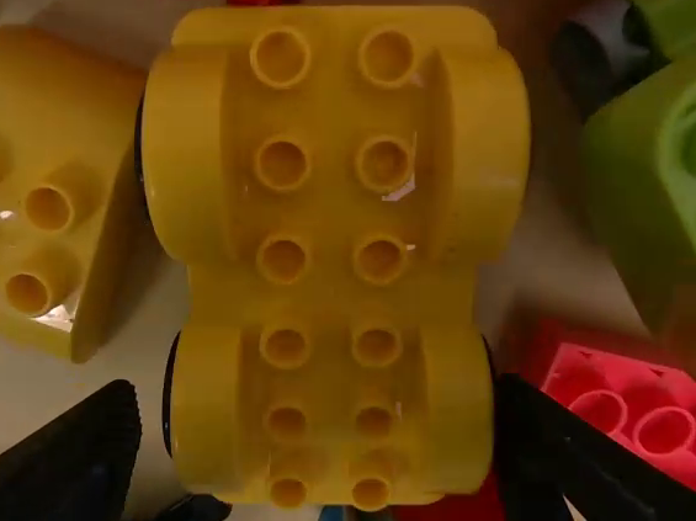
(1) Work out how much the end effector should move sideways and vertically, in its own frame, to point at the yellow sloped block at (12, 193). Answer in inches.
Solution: Left by 2.0 in and up by 1.7 in.
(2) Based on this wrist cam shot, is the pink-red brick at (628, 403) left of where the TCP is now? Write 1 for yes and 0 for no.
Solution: 0
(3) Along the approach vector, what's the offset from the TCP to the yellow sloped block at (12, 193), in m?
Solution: Roughly 0.006 m.
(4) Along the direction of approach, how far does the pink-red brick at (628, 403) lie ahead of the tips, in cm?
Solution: Roughly 0.6 cm.
